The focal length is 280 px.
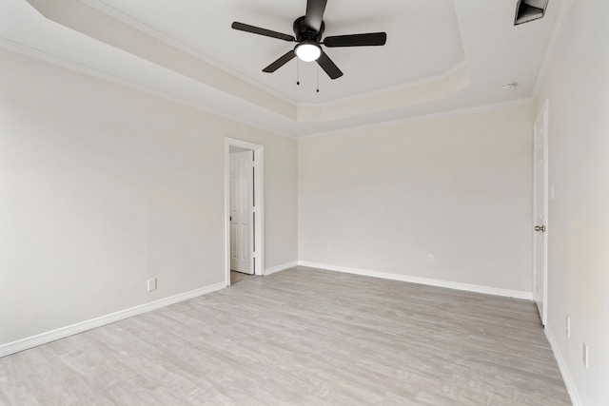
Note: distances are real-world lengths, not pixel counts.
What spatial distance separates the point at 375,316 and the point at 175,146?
10.0 feet

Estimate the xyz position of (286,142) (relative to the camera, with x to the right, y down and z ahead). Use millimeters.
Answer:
(-328, -1134, 5242)

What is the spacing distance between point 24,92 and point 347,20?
9.10ft

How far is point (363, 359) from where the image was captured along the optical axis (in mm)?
2199

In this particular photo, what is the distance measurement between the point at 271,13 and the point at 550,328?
3.58m

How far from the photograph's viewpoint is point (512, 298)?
3.56 meters

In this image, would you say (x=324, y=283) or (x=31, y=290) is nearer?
(x=31, y=290)

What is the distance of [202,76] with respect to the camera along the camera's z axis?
301cm

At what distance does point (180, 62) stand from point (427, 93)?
294cm

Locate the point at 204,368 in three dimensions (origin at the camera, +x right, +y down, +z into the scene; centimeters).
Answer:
(-75, 124, 211)

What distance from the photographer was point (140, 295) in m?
3.11

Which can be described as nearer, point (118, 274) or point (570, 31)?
point (570, 31)

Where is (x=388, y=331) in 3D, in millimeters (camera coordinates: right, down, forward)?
(801, 1222, 2678)

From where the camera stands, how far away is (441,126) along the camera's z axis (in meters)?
4.09

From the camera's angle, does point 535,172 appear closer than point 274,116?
Yes

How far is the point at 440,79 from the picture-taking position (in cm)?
350

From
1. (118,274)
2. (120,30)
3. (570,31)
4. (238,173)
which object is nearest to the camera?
(570,31)

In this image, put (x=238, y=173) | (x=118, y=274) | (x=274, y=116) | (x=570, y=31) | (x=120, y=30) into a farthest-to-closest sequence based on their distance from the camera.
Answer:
1. (x=238, y=173)
2. (x=274, y=116)
3. (x=118, y=274)
4. (x=120, y=30)
5. (x=570, y=31)

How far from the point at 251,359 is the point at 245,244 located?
8.97 ft

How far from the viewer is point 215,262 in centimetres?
395

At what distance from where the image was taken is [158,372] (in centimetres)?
206

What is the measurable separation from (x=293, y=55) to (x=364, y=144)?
103 inches

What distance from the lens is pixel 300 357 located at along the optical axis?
225cm
